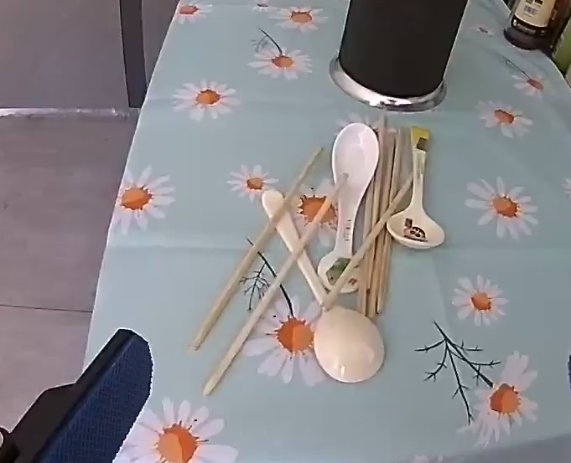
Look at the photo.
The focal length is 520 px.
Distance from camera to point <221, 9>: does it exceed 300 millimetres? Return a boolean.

true

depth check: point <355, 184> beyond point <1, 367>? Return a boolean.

false

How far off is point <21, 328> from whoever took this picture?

1246 millimetres

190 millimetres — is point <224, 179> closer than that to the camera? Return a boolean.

false

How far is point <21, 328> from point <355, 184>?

1186 millimetres

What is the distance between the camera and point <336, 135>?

443 millimetres

